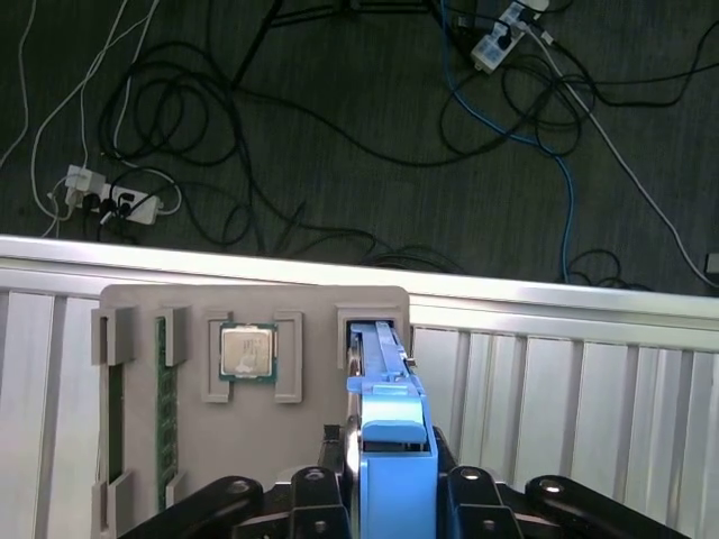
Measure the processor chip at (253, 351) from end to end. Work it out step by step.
Physical size: about 3.4 cm
Endpoints: (220, 351), (274, 351)
Size in pixels = 274 - 220 = 54 px
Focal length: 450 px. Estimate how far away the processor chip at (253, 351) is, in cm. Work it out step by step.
Depth = focal length * physical size / size in pixels = 450 * 3.4 / 54 = 28.3 cm
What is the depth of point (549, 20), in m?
1.08
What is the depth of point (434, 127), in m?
1.09
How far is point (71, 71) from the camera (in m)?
1.12
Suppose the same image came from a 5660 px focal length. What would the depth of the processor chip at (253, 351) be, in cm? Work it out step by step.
Depth = focal length * physical size / size in pixels = 5660 * 3.4 / 54 = 356.4 cm
